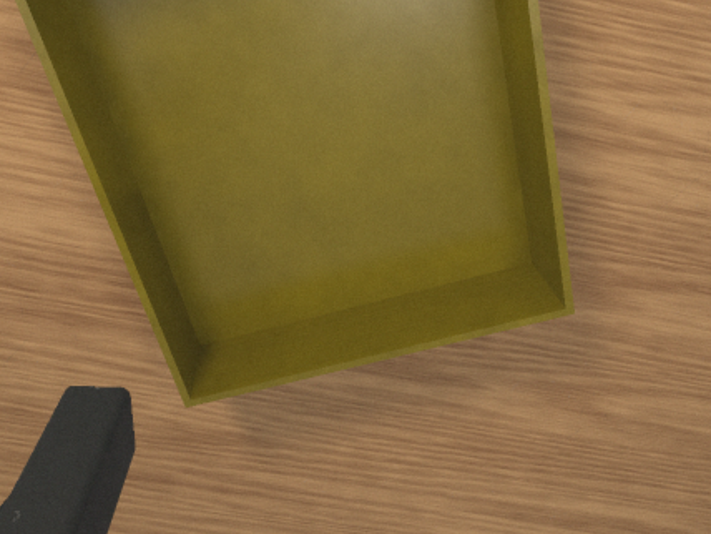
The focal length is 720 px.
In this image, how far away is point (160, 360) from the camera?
1.348 ft

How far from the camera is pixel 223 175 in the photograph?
364mm

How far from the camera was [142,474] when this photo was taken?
0.45 m

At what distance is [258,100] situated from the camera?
35.0cm

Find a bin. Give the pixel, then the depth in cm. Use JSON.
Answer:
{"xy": [311, 158], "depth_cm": 36.5}

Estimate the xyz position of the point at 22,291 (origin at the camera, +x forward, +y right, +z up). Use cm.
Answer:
(38.4, -18.2, -1.4)

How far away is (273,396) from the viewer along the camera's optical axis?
16.89 inches

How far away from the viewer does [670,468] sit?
48.1cm

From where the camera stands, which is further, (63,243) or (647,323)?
(647,323)

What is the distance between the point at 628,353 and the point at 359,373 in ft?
0.52

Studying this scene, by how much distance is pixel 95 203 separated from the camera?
0.37 metres

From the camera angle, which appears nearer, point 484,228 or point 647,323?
point 484,228

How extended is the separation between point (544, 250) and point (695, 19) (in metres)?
0.13

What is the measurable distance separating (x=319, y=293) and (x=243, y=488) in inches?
5.85

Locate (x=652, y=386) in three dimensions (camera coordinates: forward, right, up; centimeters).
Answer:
(45.1, 17.8, -7.2)

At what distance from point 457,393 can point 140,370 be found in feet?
0.62

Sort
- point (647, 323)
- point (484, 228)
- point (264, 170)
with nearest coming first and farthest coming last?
point (264, 170) → point (484, 228) → point (647, 323)

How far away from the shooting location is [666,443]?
0.47 meters
